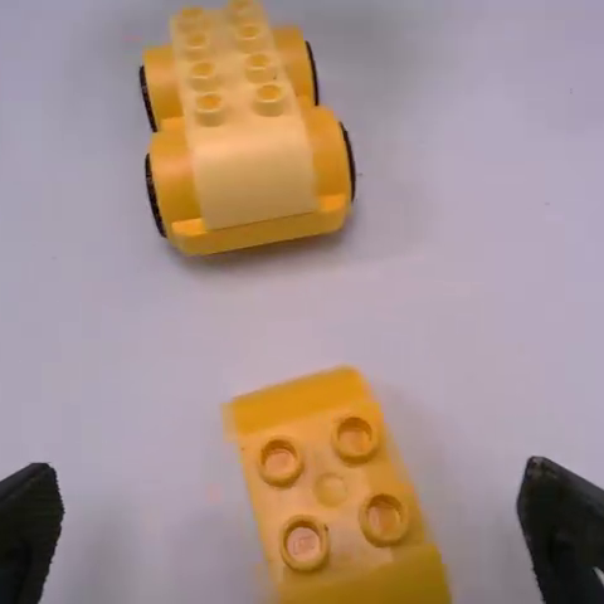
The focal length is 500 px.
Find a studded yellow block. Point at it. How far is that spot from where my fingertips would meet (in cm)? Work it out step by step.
Where the fingertips would meet: pixel (288, 488), depth ~ 9.5 cm
Studded yellow block: pixel (342, 531), depth ~ 9.1 cm
Ahead = object depth - fingertip depth = 9.1 - 9.5 = -0.4 cm
Right of the fingertips ~ 1.0 cm
Down from the fingertips ~ 0.6 cm
Straight-line distance = sqrt(ahead**2 + right**2 + down**2) = sqrt((-0.4)**2 + 1.0**2 + 0.6**2) = 1.2 cm
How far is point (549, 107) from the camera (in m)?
0.192
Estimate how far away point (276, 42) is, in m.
0.159
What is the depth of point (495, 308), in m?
0.144
